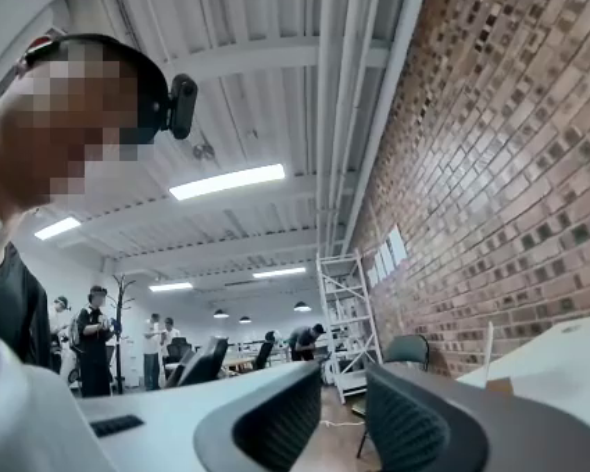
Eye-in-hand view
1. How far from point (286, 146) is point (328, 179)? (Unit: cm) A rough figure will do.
About 64 cm
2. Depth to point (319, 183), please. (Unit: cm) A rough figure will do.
About 251 cm
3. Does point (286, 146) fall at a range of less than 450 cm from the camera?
Yes
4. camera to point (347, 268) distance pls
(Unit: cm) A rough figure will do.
About 340 cm
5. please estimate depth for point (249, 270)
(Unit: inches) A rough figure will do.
About 190 in
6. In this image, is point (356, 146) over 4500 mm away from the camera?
No
